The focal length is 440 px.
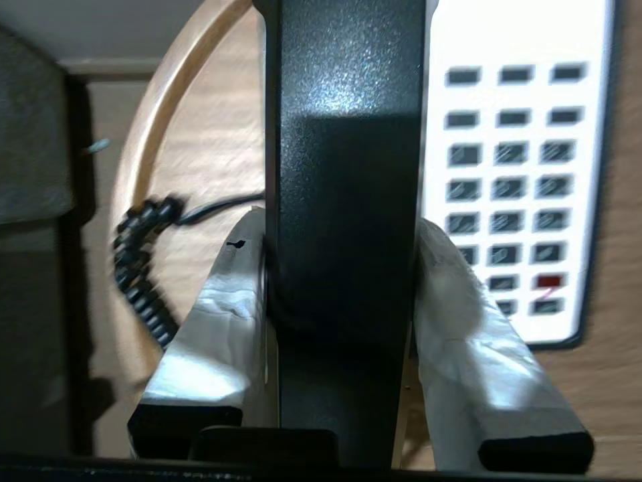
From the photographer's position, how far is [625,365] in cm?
25.2

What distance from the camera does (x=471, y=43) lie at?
0.615ft

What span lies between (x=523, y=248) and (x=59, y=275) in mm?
742

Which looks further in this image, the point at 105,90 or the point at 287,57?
the point at 105,90

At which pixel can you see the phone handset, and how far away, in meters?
[345, 200], 0.114 meters

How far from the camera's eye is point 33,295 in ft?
2.072

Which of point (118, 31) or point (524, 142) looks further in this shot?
point (118, 31)

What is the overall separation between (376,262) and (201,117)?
6.16 inches

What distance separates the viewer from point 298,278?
0.384 ft

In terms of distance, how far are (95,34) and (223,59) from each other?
54.5 centimetres

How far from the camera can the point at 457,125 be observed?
0.624 ft

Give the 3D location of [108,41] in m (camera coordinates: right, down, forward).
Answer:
(-0.338, -0.316, 0.670)

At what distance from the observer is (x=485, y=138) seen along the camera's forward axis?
192mm

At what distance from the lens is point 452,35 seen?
0.614 ft

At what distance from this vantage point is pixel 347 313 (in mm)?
119

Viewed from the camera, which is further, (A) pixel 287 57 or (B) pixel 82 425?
(B) pixel 82 425

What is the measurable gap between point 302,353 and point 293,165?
0.169 ft

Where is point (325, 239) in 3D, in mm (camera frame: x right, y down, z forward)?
(1, 0, 115)
